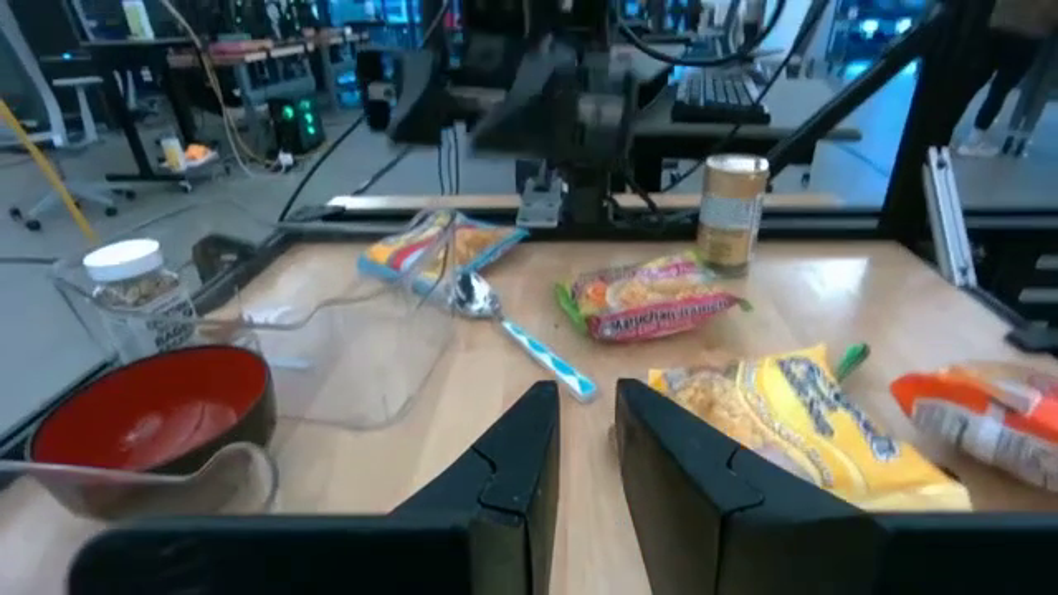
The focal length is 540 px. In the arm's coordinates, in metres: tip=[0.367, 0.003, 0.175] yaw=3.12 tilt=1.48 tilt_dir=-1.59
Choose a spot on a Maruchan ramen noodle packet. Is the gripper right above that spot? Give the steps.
Maruchan ramen noodle packet: pixel (645, 299)
Where the gripper would land: below the picture
Offset right in the picture: about 0.077 m
Offset up in the picture: about 0.302 m
Picture right, in the arm's axes = (cos(yaw), sin(yaw)) = (cos(3.12), sin(3.12)) = (-1.000, 0.022)
Picture up, in the arm's axes = (-sin(yaw), cos(yaw)) = (-0.022, -1.000)
Move = offset right * picture right + offset up * picture up = 0.077 * (-1.000, 0.022) + 0.302 * (-0.022, -1.000) = (-0.084, -0.300) m
New position = tip + move = (0.367, 0.003) + (-0.084, -0.300) = (0.283, -0.297) m
Length of the move = sqrt((-0.084)^2 + (-0.300)^2) = 0.312 m
Lined up (within 0.02 m)? 0.312 >= 0.02, so no
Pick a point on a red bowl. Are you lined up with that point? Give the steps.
Red bowl: pixel (182, 404)
Where the gripper would land: below the picture
Offset right in the picture: about -0.230 m
Offset up in the picture: about 0.178 m
Picture right, in the arm's axes = (cos(yaw), sin(yaw)) = (cos(3.12), sin(3.12)) = (-1.000, 0.022)
Picture up, in the arm's axes = (-sin(yaw), cos(yaw)) = (-0.022, -1.000)
Move = offset right * picture right + offset up * picture up = -0.230 * (-1.000, 0.022) + 0.178 * (-0.022, -1.000) = (0.226, -0.183) m
New position = tip + move = (0.367, 0.003) + (0.226, -0.183) = (0.593, -0.180) m
Length of the move = sqrt(0.226^2 + (-0.183)^2) = 0.291 m
Lined up (within 0.02 m)? 0.291 >= 0.02, so no
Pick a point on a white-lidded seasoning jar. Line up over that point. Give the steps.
White-lidded seasoning jar: pixel (141, 296)
Where the gripper would land: below the picture
Offset right in the picture: about -0.281 m
Offset up in the picture: about 0.238 m
Picture right, in the arm's axes = (cos(yaw), sin(yaw)) = (cos(3.12), sin(3.12)) = (-1.000, 0.022)
Picture up, in the arm's axes = (-sin(yaw), cos(yaw)) = (-0.022, -1.000)
Move = offset right * picture right + offset up * picture up = -0.281 * (-1.000, 0.022) + 0.238 * (-0.022, -1.000) = (0.276, -0.244) m
New position = tip + move = (0.367, 0.003) + (0.276, -0.244) = (0.643, -0.241) m
Length of the move = sqrt(0.276^2 + (-0.244)^2) = 0.368 m
Lined up before moving (within 0.02 m)? 0.368 >= 0.02, so no
